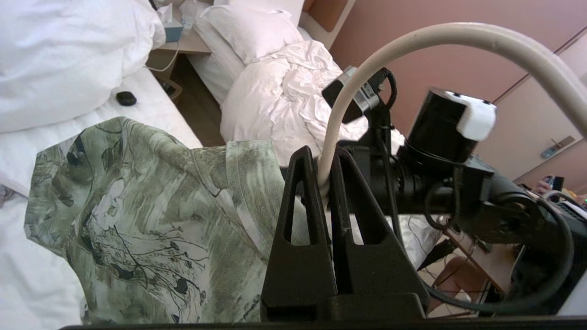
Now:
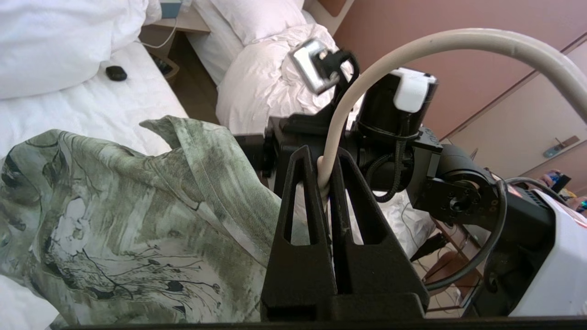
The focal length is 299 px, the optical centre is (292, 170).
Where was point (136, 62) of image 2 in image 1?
[144, 87]
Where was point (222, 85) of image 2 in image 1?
[225, 104]
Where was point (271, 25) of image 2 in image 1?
[270, 44]
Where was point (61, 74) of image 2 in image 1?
[76, 101]
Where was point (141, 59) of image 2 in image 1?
[148, 83]
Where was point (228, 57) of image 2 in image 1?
[229, 76]
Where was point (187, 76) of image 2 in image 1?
[189, 95]
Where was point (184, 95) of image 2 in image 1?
[187, 115]
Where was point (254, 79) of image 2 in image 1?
[257, 97]
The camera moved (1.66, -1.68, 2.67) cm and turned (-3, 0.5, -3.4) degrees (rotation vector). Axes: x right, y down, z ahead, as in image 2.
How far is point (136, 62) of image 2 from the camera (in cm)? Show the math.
Same point in image 1: (144, 87)
Lens distortion: small
Corrected for the turn = (144, 87) rotated by (3, -0.5, 3.4) degrees = (144, 61)
Shift in x = 144 - 136 = 8 px, too small to triangulate
Depth by eye ≈ 110.6 cm
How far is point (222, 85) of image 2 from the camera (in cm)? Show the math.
Same point in image 1: (225, 104)
Lens distortion: small
Corrected for the turn = (225, 104) rotated by (3, -0.5, 3.4) degrees = (226, 83)
Shift in x = 226 - 222 = 4 px, too small to triangulate
Depth by eye ≈ 148.3 cm
